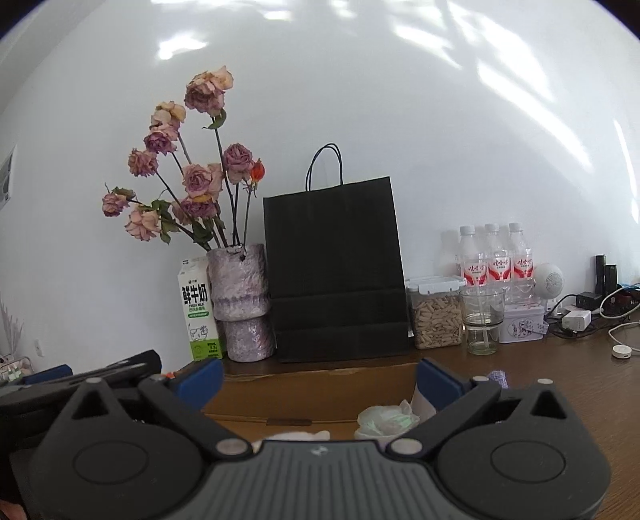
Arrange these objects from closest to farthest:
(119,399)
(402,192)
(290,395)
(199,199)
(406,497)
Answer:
(406,497) → (119,399) → (290,395) → (199,199) → (402,192)

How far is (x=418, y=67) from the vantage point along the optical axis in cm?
54.9

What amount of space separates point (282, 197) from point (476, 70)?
1.967 ft

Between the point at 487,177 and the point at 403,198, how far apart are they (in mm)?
209

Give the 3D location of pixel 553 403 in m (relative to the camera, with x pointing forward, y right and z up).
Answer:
(0.064, 0.070, -0.034)

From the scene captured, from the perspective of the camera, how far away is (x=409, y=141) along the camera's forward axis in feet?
1.919

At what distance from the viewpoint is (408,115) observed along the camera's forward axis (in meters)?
0.575

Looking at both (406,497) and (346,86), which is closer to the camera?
(406,497)

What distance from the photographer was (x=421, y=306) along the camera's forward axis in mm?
524

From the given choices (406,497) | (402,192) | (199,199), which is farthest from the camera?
(402,192)

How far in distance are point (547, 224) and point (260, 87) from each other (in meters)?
0.786

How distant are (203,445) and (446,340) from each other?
545mm

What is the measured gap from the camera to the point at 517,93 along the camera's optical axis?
0.509 metres

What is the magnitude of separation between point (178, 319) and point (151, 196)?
355 millimetres

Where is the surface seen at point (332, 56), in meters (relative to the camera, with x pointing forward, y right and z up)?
(0.578, 0.030, 0.583)

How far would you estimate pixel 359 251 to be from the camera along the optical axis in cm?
53.1

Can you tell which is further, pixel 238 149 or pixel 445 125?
pixel 445 125

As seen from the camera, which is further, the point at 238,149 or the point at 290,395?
the point at 238,149

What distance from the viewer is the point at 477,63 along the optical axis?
516 millimetres

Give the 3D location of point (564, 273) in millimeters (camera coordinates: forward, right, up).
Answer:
(551, 601, 39)

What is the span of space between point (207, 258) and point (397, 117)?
20.66 inches

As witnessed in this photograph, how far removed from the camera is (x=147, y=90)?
0.670 metres

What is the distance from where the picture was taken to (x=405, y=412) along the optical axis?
0.237m
